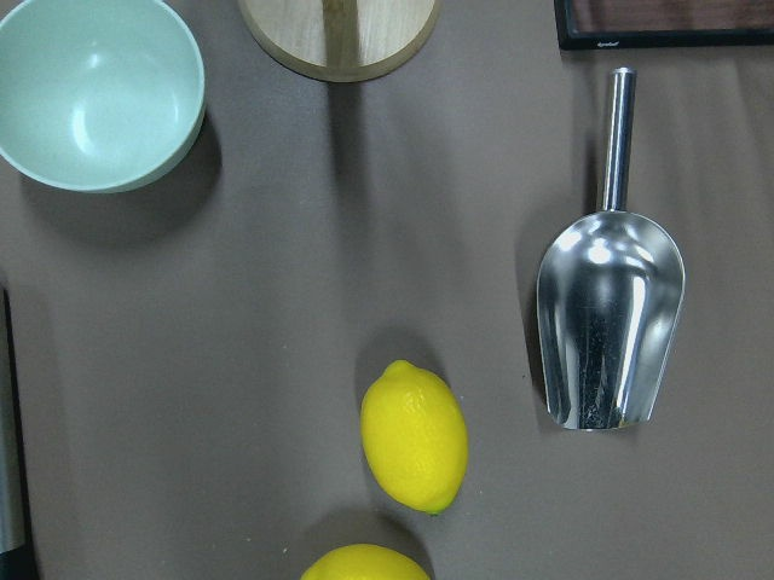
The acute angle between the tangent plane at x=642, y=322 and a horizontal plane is 12 degrees.
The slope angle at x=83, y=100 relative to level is 20 degrees.
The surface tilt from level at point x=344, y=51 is 4 degrees.
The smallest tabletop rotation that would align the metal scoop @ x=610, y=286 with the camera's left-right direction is 88 degrees.
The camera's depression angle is 82 degrees.
